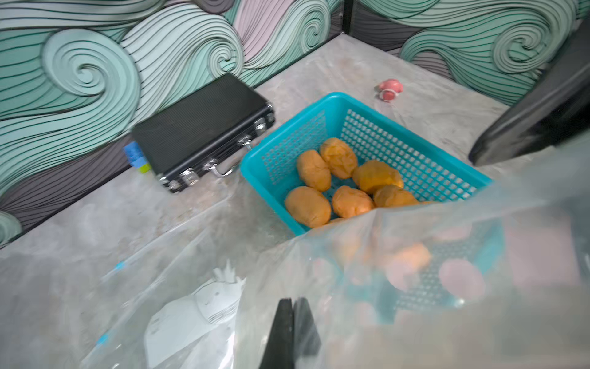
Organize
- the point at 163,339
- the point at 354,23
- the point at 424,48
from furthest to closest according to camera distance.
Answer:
the point at 354,23 > the point at 424,48 > the point at 163,339

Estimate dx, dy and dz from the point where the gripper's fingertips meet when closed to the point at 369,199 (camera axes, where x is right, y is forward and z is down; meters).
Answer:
(0.141, 0.278, -0.032)

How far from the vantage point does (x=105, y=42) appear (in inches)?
15.90

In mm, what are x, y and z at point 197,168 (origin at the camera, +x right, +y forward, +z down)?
(-209, 460, -41)

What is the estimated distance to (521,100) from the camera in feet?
0.285

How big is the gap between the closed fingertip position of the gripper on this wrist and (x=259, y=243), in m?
0.317

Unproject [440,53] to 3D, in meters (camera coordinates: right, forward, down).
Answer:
(0.433, 0.600, -0.367)

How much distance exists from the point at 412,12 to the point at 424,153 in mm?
500

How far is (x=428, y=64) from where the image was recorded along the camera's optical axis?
2.081 ft

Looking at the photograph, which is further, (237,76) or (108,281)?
(237,76)

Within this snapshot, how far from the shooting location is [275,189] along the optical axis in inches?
17.64

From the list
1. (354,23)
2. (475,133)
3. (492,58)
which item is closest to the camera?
(475,133)

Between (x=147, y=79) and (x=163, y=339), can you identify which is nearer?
(x=163, y=339)

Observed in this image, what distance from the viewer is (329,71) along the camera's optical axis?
2.138 feet

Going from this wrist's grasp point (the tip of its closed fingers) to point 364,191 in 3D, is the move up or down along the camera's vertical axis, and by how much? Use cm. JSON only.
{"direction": "up", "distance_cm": 4.6}

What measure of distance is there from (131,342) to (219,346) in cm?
15.3

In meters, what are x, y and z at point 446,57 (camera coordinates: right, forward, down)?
(0.446, 0.593, -0.354)

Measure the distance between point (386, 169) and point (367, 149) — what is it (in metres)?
0.069

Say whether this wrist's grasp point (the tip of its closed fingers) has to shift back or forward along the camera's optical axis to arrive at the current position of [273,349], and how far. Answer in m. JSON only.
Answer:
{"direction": "back", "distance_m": 0.029}

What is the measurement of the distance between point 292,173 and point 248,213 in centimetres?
12.6

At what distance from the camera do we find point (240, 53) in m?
0.583

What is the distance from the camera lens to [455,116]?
0.506 metres

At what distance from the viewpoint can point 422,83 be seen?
0.579m

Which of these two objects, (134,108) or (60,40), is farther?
(134,108)

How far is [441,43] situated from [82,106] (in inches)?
35.67

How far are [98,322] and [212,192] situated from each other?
0.286 meters

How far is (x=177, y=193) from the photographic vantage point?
477mm
